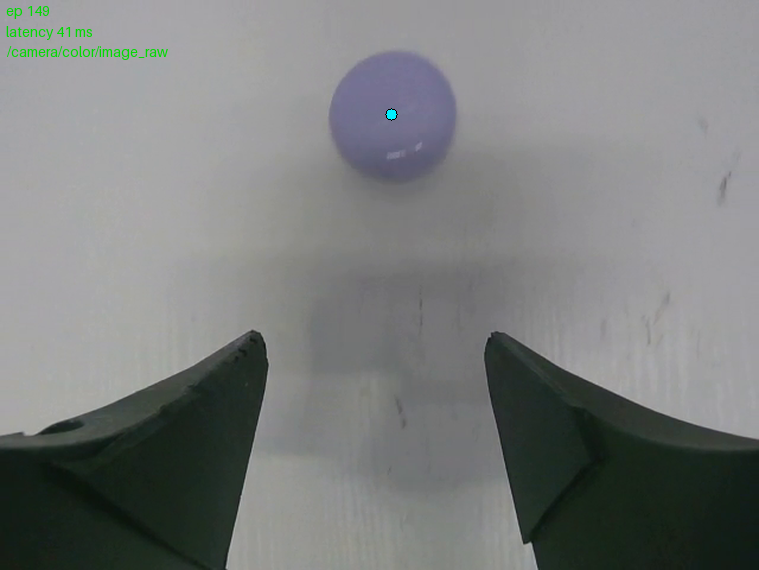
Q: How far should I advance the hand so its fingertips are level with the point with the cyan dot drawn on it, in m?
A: about 0.080 m
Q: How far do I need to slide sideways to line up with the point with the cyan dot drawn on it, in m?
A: right by 0.005 m
